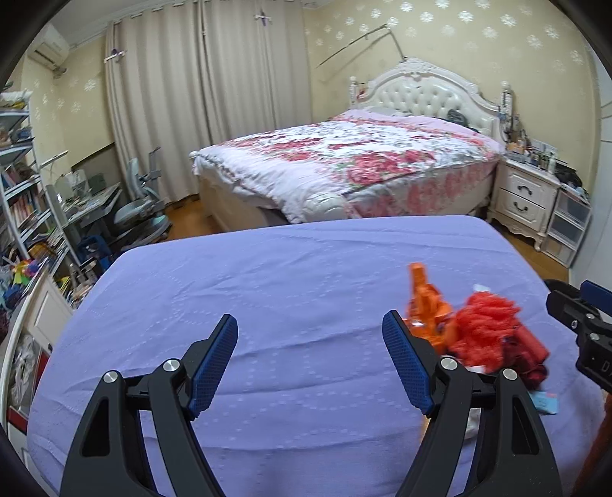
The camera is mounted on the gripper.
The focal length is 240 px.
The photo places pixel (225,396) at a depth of 16.5 centimetres.
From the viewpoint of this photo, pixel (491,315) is 13.0 centimetres away.
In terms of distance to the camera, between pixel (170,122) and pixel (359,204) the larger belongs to pixel (170,122).
